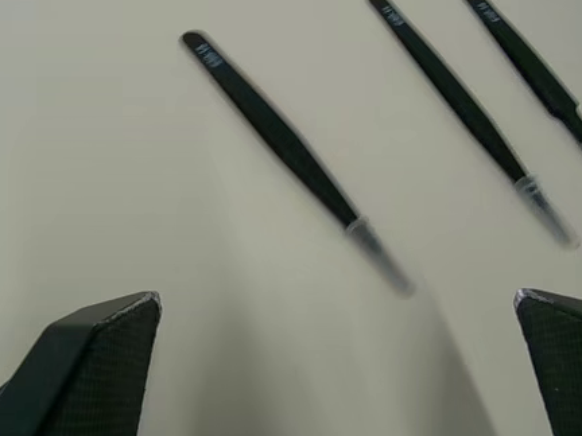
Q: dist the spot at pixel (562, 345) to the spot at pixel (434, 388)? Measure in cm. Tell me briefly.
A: Estimated: 5 cm.
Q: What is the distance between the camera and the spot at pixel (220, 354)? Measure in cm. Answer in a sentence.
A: It's roughly 13 cm from the lens.
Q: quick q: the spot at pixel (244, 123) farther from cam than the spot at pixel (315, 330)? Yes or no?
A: Yes
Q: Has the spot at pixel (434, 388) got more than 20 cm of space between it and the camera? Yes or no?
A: No
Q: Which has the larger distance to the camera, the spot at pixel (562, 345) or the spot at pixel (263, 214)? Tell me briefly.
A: Farther: the spot at pixel (263, 214)
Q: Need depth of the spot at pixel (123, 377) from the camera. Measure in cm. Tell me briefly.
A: Close to 8 cm.
